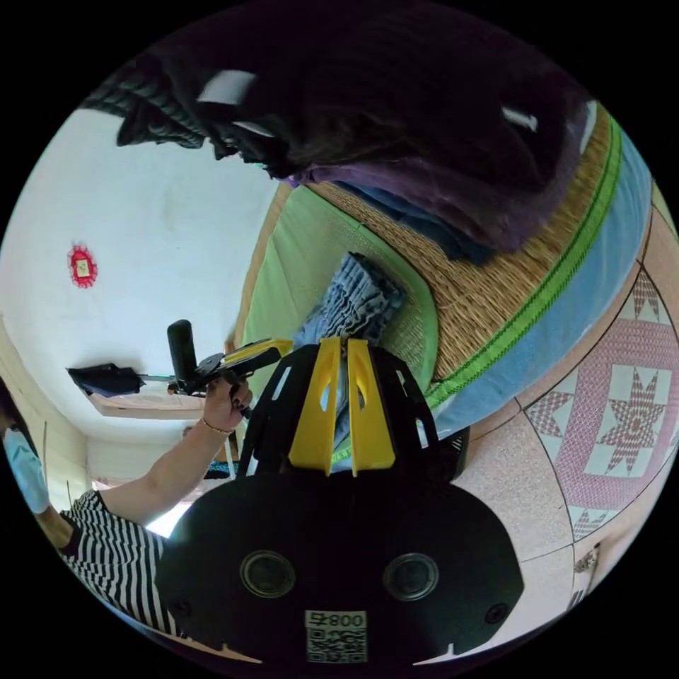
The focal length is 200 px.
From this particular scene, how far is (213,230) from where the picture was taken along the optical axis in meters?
1.049

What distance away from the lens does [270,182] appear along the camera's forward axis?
956 mm
